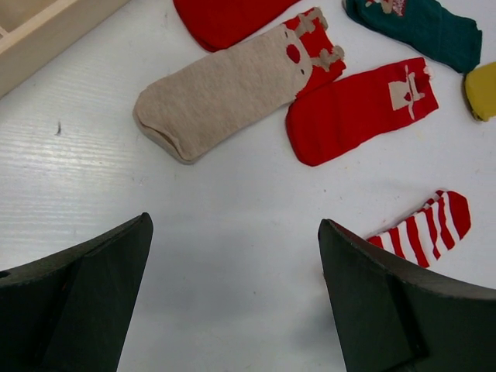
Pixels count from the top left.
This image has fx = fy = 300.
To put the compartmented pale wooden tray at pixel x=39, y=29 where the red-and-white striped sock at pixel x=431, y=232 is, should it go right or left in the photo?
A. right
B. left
A. right

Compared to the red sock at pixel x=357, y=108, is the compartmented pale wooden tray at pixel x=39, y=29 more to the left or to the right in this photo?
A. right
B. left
B. left

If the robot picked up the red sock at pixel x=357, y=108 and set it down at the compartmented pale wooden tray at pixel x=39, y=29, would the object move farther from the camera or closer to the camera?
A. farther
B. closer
B. closer

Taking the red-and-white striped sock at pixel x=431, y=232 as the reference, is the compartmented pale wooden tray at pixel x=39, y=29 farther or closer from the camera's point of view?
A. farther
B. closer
B. closer

